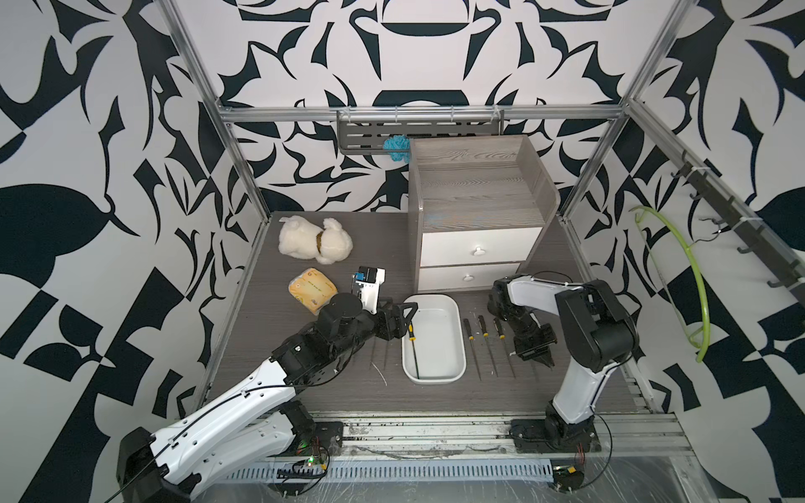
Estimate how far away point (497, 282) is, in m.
0.756
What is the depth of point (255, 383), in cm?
48.2
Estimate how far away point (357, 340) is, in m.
0.589
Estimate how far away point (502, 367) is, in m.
0.869
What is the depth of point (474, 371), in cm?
86.2
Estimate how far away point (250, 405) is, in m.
0.463
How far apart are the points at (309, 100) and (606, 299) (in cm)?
89.4
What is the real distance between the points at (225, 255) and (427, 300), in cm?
65.1
